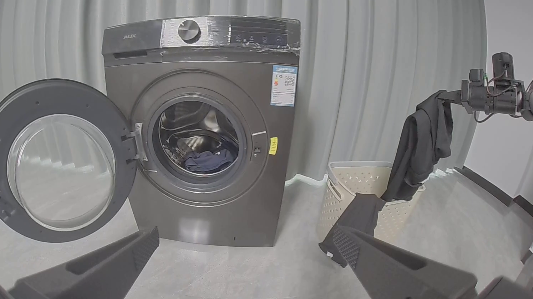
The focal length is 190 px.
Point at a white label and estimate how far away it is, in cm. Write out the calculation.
Pixel: (284, 80)
Edge pixels: (282, 105), (285, 66)
Apparent span = √((285 − 282)² + (105 − 66)²) = 39 px
Actual span ≈ 10.9 cm
Distance from the camera = focal length × actual span / apparent span = 190 × 10.9 / 39 = 53.1 cm
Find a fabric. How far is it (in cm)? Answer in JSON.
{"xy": [360, 215], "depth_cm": 50.2}
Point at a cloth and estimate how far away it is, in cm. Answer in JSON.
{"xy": [198, 162], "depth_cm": 75.4}
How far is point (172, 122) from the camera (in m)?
0.857
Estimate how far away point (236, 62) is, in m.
0.472
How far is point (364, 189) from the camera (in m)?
0.780
